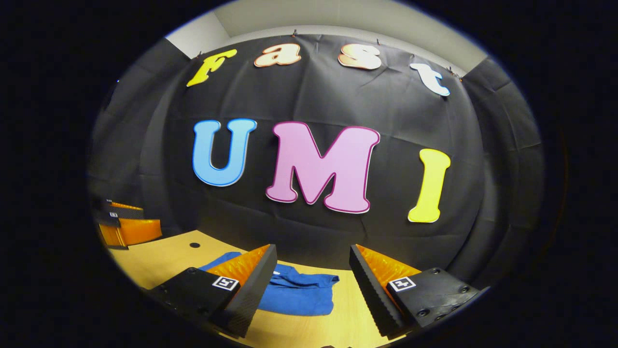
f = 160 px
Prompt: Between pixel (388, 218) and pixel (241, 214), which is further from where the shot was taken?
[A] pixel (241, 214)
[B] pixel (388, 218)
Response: [A] pixel (241, 214)

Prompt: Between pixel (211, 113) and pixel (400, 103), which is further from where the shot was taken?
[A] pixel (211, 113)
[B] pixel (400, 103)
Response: [A] pixel (211, 113)

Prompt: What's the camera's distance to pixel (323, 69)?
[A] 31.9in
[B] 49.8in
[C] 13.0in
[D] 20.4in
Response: [D] 20.4in

